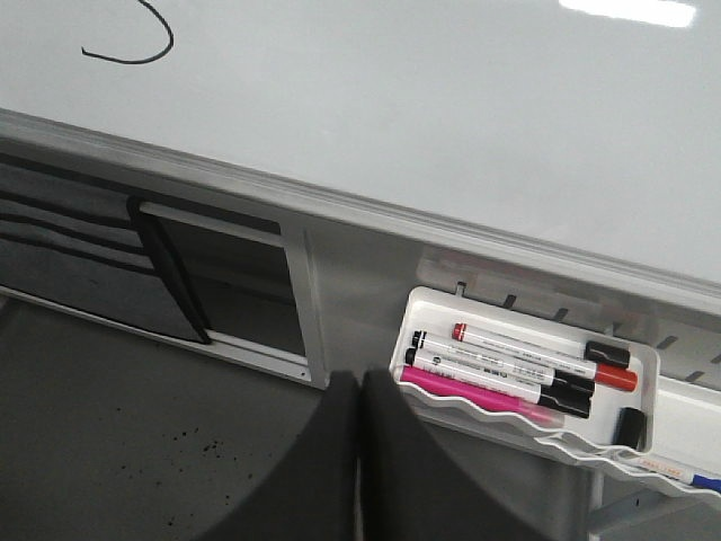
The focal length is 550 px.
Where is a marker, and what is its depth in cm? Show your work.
Position in the image: (614, 377)
Opposite edges: (454, 328), (637, 383)
Apparent size = √((637 − 454)² + (383 − 328)²) = 191 px
True size ≈ 14.2 cm
Depth = focal length × true size / apparent size = 550 × 14.2 / 191 = 40.9 cm
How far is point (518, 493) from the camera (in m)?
1.014
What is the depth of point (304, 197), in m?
0.341
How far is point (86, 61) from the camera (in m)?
0.342
